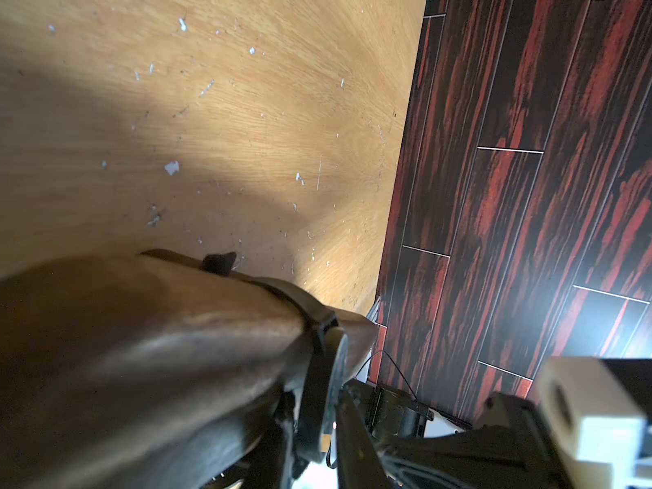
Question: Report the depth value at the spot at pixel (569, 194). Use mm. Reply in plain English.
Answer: The depth is 546 mm.

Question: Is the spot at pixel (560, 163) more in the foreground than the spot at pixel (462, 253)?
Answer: yes

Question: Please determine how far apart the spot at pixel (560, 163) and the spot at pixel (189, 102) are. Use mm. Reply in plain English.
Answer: Roughly 654 mm in a straight line.

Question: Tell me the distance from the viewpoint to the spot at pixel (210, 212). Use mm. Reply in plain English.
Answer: 154 mm from the camera.

